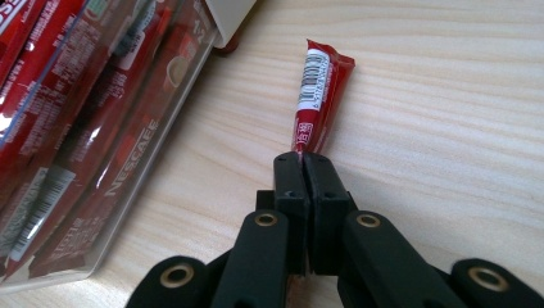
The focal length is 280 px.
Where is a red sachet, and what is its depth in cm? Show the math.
Location: (318, 96)
Endpoints: (299, 94), (339, 101)
Apparent span = √((339 − 299)² + (101 − 94)²) = 41 px
Physical span ≈ 1.7 cm
Distance = focal length × physical span / apparent span = 280 × 1.7 / 41 = 11.6 cm
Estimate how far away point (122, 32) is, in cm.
10.0
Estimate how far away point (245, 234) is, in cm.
6.4
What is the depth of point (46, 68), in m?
0.08
